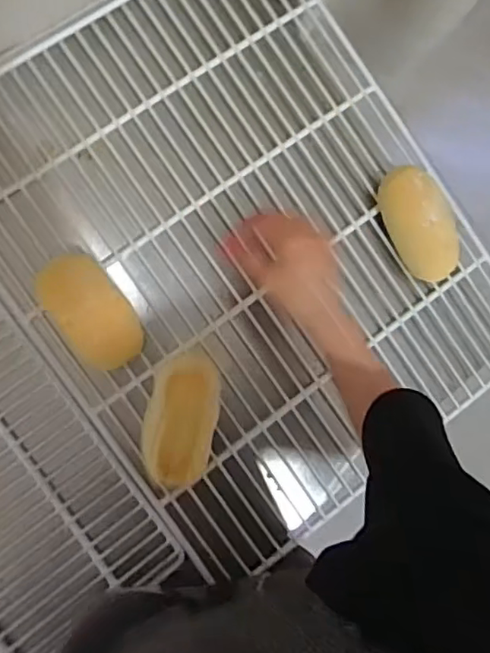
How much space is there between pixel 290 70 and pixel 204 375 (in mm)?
358

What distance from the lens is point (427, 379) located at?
0.68 m

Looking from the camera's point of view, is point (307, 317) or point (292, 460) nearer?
point (307, 317)

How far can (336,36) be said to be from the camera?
0.66m

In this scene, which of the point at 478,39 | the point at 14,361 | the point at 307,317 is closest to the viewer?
the point at 307,317

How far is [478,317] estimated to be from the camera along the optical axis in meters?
0.69

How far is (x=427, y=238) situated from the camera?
64.2 cm

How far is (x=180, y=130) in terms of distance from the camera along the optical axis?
630mm

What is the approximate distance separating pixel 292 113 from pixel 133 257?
24.3 cm

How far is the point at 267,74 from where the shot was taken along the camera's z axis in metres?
0.65

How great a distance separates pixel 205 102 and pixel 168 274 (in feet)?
0.64

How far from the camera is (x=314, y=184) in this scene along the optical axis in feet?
2.16

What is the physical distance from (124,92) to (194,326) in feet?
0.86

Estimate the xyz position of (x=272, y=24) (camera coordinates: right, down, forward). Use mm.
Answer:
(31, -341, 643)

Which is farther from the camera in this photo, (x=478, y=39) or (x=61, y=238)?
(x=478, y=39)

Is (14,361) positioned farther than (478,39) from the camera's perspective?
No

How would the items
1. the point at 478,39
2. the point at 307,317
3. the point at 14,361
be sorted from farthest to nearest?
the point at 478,39, the point at 14,361, the point at 307,317

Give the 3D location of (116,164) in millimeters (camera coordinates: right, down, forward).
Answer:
(-138, -174, 617)

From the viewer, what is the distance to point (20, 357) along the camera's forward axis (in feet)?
1.96

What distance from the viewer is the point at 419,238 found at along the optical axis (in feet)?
2.11

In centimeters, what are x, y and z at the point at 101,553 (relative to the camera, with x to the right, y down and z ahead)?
(-14.6, 22.9, 60.5)

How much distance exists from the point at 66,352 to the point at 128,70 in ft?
1.01

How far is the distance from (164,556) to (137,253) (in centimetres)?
31.6
